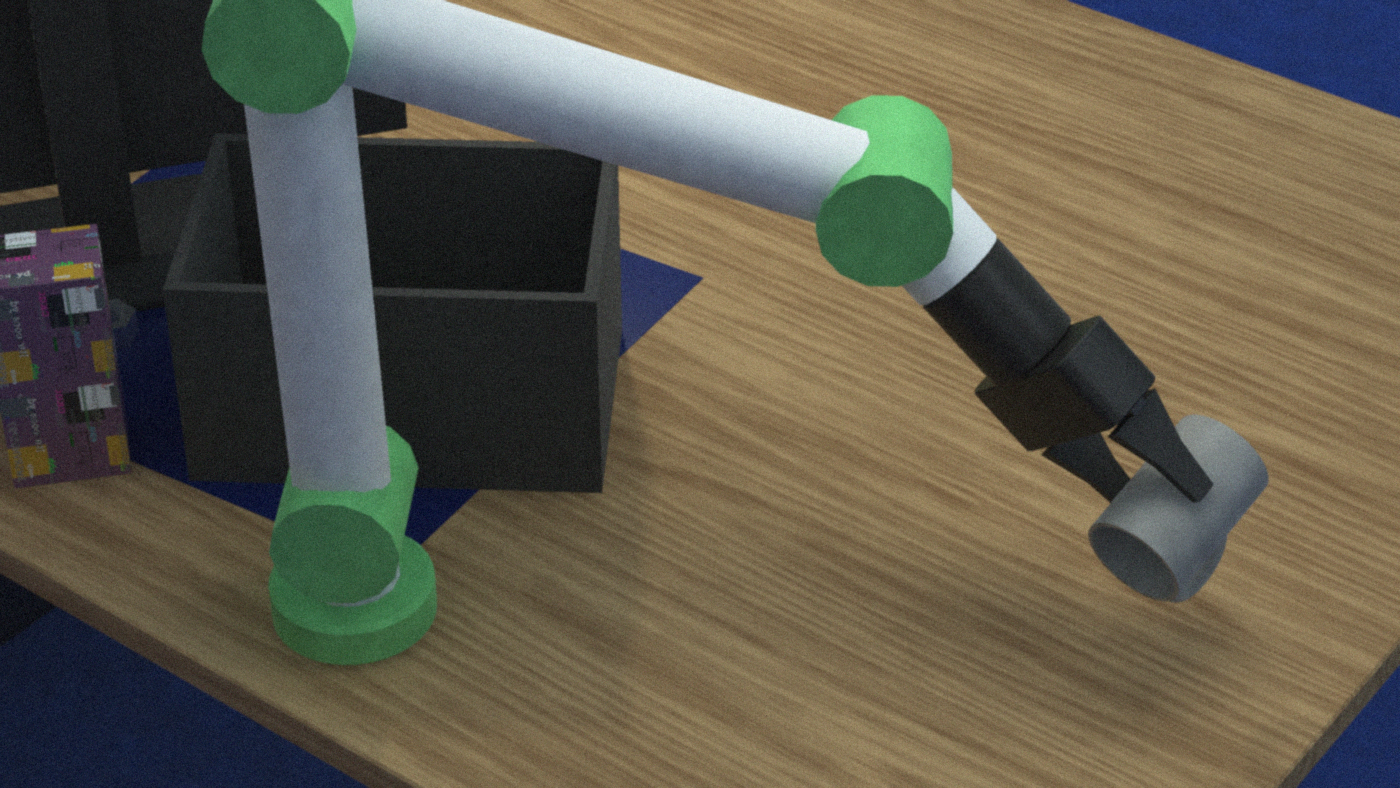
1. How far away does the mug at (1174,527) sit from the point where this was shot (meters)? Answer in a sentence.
The mug at (1174,527) sits about 1.89 m away.
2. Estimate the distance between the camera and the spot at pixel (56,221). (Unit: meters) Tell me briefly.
2.40 m or so.
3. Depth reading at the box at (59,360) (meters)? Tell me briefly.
2.08 m.
